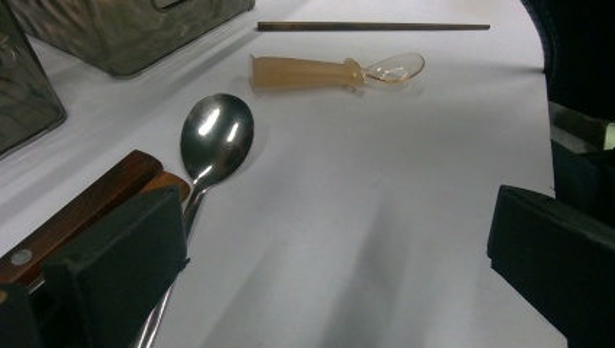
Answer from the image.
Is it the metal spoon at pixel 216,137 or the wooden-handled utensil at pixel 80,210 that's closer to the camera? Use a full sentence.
Looking at the metal spoon at pixel 216,137 and the wooden-handled utensil at pixel 80,210, the camera sits closer to the wooden-handled utensil.

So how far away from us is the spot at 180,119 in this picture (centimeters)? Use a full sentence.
Relative to the camera, the spot at 180,119 sits at a depth of 18.2 centimeters.

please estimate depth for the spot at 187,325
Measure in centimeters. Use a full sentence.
The spot at 187,325 lies at roughly 11.6 centimeters from the camera.

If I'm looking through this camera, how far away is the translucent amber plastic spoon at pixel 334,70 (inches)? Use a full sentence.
Along the camera's viewing axis, the translucent amber plastic spoon at pixel 334,70 is 8.6 inches out.

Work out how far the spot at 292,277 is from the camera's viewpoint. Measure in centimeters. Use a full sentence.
The spot at 292,277 lies at roughly 13.4 centimeters from the camera.

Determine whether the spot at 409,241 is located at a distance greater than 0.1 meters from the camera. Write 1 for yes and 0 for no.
1

